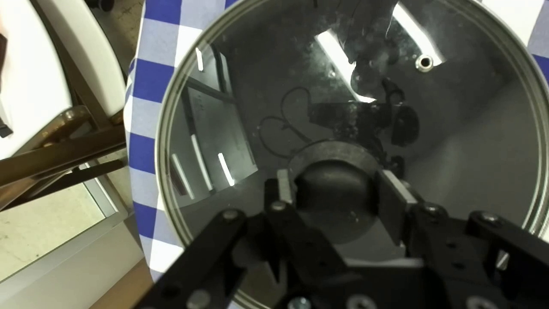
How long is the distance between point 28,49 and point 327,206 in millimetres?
648

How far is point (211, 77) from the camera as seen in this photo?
20.5 cm

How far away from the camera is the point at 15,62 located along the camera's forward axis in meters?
0.574

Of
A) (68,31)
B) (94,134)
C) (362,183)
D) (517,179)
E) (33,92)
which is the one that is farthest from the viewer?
(68,31)

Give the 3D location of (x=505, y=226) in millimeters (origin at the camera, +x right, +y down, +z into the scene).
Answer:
(83, 26, 114)

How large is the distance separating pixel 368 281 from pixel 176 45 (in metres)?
0.305

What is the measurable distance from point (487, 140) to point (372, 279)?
14.6 centimetres

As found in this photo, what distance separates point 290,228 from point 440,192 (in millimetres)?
129

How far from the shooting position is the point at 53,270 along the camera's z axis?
95.3cm

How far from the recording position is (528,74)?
17.5cm

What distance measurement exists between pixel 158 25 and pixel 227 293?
297 millimetres

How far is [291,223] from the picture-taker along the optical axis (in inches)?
4.50

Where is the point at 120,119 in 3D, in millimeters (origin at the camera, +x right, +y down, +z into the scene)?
(-344, -79, 705)

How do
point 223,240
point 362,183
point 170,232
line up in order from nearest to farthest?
point 223,240
point 362,183
point 170,232

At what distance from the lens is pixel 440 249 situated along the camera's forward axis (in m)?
0.095

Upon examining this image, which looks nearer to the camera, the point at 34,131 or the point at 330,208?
the point at 330,208

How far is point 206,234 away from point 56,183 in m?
0.969

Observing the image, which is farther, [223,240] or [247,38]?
[247,38]

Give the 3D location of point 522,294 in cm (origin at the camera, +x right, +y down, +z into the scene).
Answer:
(8.3, 4.7, 10.6)

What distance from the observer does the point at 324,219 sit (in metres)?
0.163

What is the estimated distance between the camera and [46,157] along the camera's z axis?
1.855 ft

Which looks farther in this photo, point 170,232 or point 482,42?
point 170,232

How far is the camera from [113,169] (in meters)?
1.210
